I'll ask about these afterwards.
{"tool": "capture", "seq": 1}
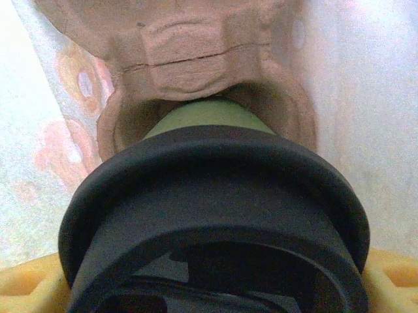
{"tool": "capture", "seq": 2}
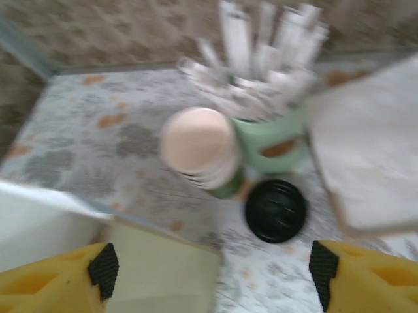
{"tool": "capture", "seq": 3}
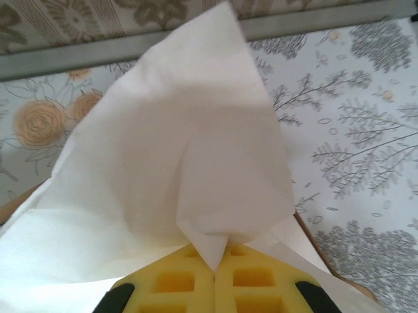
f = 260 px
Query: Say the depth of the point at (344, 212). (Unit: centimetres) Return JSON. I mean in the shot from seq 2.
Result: {"estimate_cm": 31.3}
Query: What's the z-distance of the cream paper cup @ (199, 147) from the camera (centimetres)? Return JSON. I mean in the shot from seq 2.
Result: {"estimate_cm": 30.0}
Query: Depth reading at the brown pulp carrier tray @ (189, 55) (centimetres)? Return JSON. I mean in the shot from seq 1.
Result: {"estimate_cm": 12.4}
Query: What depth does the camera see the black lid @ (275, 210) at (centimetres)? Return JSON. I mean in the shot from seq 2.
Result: {"estimate_cm": 36.9}
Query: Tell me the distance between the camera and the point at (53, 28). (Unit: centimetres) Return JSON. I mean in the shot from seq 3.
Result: {"estimate_cm": 21.4}
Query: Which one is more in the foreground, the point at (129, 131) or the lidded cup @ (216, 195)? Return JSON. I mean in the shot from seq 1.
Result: {"estimate": "lidded cup @ (216, 195)"}
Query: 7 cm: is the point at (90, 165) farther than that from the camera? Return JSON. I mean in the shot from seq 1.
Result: {"estimate": true}
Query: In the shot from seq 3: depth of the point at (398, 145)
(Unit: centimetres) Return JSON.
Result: {"estimate_cm": 21.5}
